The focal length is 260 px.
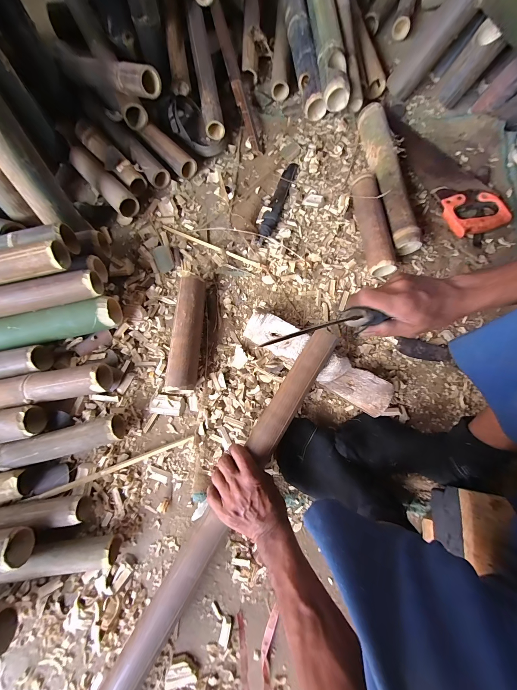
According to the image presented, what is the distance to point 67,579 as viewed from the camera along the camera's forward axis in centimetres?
44.0

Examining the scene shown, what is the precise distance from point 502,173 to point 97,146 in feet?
3.390

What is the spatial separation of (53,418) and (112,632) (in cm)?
36.5

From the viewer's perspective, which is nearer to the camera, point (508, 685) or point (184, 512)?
point (508, 685)

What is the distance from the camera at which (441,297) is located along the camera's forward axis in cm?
33.2

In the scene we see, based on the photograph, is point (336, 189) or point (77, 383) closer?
point (77, 383)

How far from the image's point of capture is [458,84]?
683 millimetres

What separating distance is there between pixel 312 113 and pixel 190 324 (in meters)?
0.714

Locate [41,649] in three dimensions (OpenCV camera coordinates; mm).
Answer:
(-344, 482, 415)

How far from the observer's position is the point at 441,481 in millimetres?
430

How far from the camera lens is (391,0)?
0.827 metres

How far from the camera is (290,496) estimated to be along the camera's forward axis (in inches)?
18.76

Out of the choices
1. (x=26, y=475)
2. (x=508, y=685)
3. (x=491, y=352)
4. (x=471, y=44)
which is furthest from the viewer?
(x=471, y=44)

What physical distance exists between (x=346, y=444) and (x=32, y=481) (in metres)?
0.566

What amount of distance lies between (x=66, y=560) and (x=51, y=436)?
196 millimetres

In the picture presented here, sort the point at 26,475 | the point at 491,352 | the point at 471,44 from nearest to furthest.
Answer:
the point at 491,352
the point at 26,475
the point at 471,44

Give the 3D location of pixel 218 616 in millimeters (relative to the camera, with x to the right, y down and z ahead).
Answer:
(-66, 445, 429)

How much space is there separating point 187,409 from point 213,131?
2.284 ft

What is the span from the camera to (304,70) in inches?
27.71

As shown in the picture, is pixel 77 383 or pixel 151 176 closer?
pixel 77 383

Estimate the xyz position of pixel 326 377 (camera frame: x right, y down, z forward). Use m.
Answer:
(0.129, 0.062, 0.497)

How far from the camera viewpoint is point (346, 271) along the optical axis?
60.4 centimetres

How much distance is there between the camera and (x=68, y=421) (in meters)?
0.506
